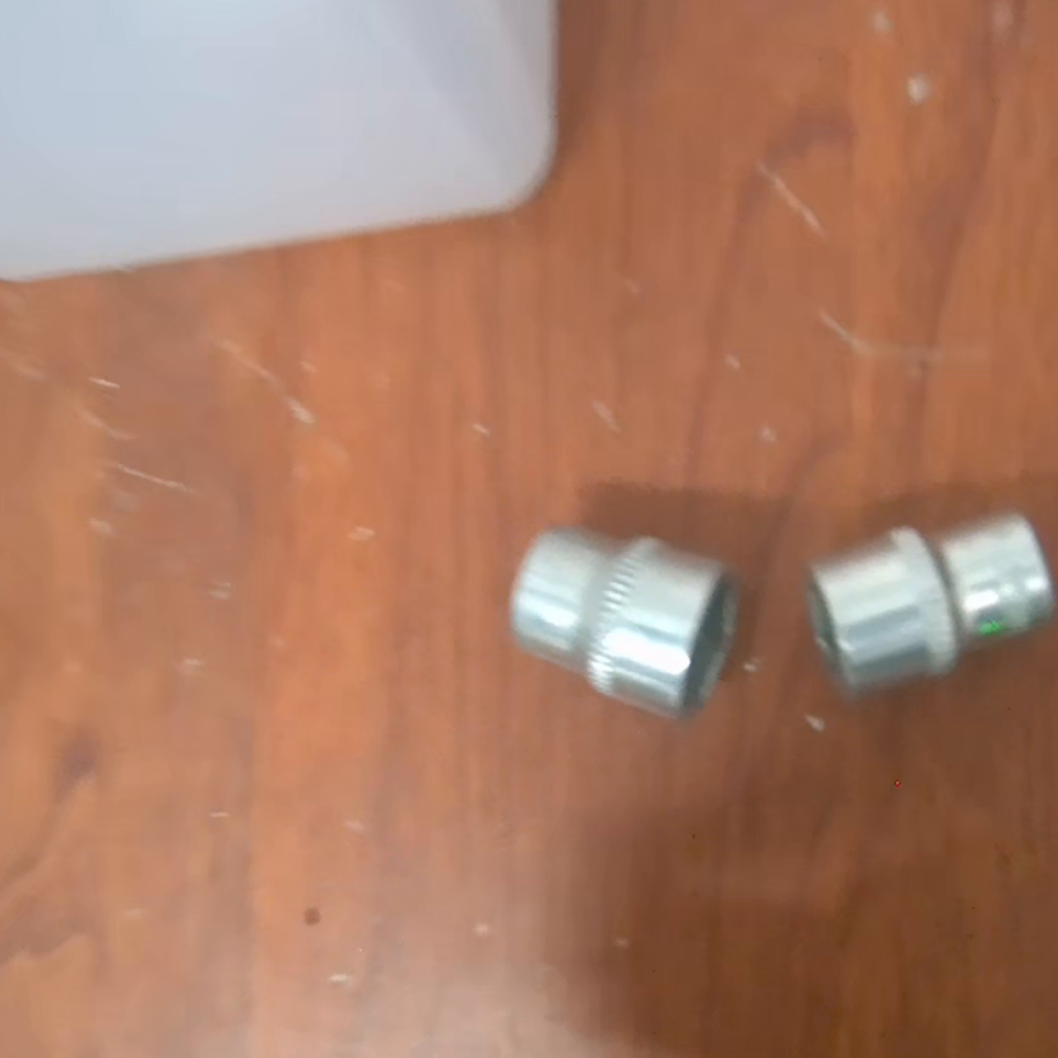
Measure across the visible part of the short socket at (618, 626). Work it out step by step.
True size ≈ 1.7 cm
Endpoints: (597, 688), (649, 538)
Size in the image = √((649 − 597)² + (688 − 538)²) = 159 px
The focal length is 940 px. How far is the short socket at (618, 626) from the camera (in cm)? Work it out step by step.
Depth = focal length × true size / size in the image = 940 × 1.7 / 159 = 10.1 cm
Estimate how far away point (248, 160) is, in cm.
10.6
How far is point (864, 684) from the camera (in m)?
0.103
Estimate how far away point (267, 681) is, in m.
0.139
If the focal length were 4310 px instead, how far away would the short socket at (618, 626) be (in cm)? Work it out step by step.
Depth = focal length × true size / size in the image = 4310 × 1.7 / 159 = 46.1 cm
